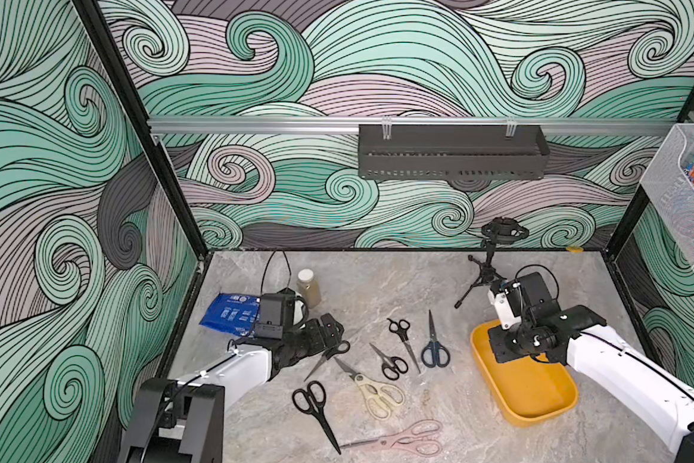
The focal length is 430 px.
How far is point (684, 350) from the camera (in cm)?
98.6
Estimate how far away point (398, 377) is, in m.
0.98
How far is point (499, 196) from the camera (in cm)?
115.3
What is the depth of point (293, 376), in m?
0.98
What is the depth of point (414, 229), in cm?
122.9
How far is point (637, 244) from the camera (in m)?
1.17
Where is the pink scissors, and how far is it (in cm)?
(414, 438), 88.5 cm
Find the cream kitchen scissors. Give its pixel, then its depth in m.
(378, 397), 0.938 m
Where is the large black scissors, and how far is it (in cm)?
(311, 400), 94.0 cm
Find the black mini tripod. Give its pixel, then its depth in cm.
(501, 229), 88.6 cm
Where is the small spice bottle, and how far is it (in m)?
(310, 288), 1.048 m
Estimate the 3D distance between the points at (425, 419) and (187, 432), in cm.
55.7
